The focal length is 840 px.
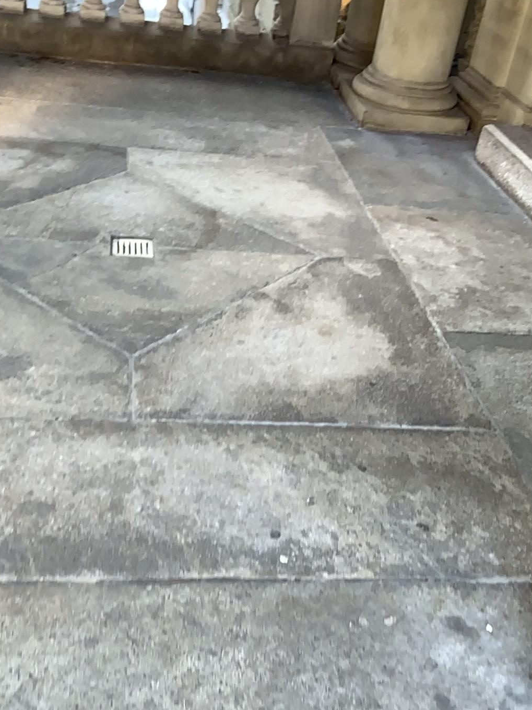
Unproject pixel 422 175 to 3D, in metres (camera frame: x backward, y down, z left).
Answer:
(-3.93, -0.85, -0.74)

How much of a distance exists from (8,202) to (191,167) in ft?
2.92

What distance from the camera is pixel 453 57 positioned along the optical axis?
456 centimetres

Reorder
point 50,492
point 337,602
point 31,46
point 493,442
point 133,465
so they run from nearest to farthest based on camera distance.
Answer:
point 337,602, point 50,492, point 133,465, point 493,442, point 31,46

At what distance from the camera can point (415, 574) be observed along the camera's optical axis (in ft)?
5.94

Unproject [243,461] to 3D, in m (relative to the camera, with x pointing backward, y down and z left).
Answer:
(-2.05, 0.26, 0.06)

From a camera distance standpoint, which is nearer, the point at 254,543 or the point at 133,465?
the point at 254,543

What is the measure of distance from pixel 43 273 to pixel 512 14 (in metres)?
2.95

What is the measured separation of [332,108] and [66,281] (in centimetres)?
248

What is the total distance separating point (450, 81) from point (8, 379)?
3.31 m

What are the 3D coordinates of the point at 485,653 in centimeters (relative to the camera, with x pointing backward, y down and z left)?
(-167, 58, -43)

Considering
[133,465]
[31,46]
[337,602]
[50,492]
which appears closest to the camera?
[337,602]

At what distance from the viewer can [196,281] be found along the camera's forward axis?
9.06 ft

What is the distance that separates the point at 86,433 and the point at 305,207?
169 cm

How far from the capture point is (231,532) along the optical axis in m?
1.85

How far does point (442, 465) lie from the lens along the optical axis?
7.00ft

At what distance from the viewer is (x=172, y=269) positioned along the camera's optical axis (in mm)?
2807

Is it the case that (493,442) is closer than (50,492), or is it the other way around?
(50,492)

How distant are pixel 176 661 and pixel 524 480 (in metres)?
1.02

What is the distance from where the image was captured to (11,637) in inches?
60.6

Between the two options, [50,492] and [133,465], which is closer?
[50,492]

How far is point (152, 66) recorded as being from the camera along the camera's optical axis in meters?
4.80

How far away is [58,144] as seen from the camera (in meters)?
3.65
